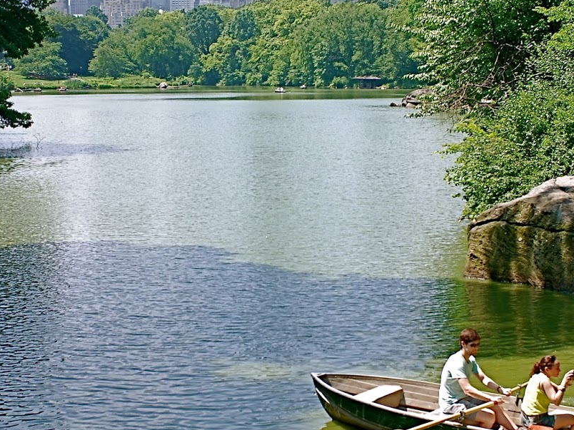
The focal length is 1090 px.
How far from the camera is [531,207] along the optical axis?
18127 millimetres

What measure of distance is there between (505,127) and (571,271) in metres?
3.68

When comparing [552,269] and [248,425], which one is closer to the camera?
[248,425]

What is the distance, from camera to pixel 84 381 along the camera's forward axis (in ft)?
44.4

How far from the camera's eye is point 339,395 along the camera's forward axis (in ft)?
37.6

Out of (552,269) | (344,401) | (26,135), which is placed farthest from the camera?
(26,135)

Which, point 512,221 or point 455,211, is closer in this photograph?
point 512,221

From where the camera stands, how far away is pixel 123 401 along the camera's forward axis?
1274 cm

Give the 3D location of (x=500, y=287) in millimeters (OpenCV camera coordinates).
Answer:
(3666, 1239, 18665)

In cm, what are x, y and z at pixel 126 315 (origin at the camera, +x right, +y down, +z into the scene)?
(-251, 157, 1691)

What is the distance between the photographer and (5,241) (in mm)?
23393

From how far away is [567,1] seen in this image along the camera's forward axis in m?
21.3

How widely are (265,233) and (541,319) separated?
29.6 ft

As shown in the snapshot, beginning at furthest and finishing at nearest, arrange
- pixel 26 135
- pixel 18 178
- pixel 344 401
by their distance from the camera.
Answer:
pixel 26 135, pixel 18 178, pixel 344 401

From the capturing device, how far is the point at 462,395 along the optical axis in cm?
1119

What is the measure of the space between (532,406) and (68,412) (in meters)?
5.17

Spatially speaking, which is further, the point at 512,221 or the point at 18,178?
the point at 18,178

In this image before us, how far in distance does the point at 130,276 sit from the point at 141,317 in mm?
3078

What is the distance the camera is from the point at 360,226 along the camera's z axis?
25.2 m

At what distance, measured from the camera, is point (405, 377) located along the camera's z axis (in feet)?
45.1

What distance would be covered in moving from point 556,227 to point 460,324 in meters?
2.81

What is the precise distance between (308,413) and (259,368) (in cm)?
193

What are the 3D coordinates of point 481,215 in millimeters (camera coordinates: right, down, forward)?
(3408, 14, 19084)
